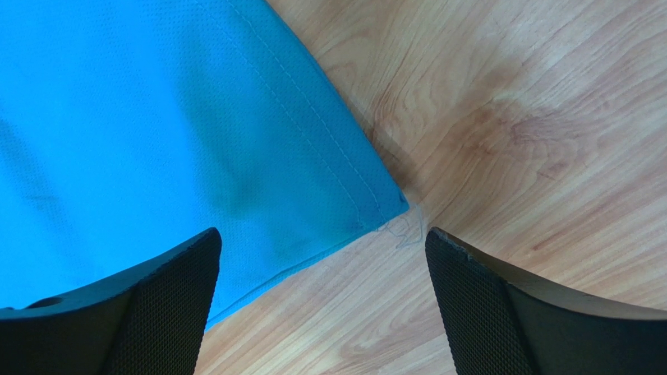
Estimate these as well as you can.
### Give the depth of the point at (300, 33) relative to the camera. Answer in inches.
About 5.0 inches.

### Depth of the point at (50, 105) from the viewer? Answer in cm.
About 16.5 centimetres.

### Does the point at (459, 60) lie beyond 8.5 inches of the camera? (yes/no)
No.

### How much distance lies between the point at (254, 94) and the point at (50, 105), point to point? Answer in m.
About 0.105 metres.

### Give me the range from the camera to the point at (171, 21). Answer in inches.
About 5.3 inches.

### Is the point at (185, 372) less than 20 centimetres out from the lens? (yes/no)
Yes.

